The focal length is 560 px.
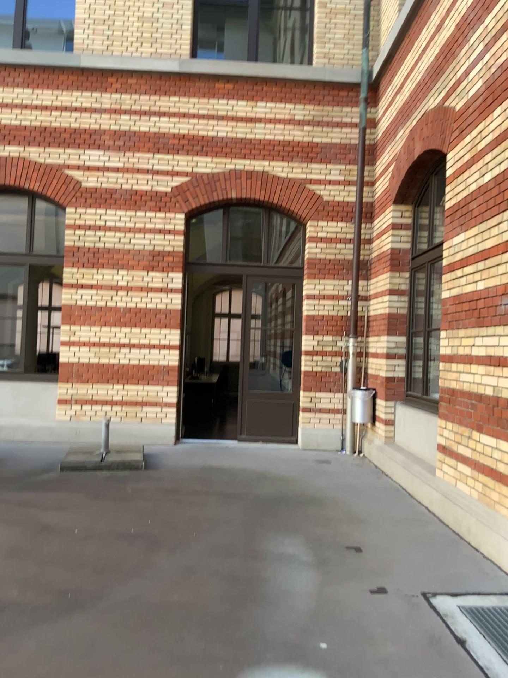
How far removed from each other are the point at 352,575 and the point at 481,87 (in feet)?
11.9

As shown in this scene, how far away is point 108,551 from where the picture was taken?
370 cm

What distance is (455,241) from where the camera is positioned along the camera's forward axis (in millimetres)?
4648

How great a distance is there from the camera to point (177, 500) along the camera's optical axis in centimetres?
488

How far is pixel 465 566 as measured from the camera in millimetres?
3533

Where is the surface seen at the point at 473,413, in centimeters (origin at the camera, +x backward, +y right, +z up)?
(-423, 164, -57)

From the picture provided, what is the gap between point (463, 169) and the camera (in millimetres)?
4516

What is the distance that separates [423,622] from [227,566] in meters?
1.22

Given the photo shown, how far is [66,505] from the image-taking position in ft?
15.1

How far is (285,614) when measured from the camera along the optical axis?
2.91 metres

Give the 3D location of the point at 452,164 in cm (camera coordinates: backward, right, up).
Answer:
(-466, 164, 143)

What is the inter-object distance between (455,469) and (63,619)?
3123 mm

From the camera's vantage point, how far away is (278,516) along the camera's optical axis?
4539 millimetres

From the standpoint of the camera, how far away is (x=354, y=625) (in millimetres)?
2799

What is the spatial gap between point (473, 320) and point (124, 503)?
3.20m

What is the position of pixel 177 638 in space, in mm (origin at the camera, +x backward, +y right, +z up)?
(-2654, -368, -1422)

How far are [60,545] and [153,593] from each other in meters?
0.97
